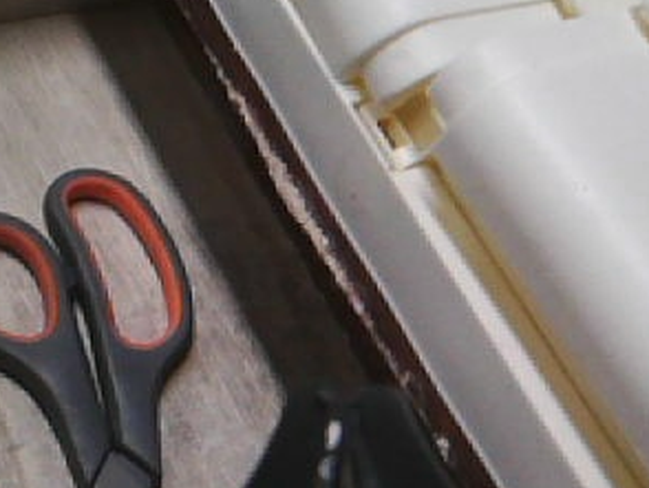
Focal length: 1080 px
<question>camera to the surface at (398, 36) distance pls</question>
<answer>Around 259 millimeters.</answer>
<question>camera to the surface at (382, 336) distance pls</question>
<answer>Around 270 millimeters.</answer>
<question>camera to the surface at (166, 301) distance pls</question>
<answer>Around 343 millimeters.</answer>
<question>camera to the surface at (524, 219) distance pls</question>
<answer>Around 233 millimeters.</answer>
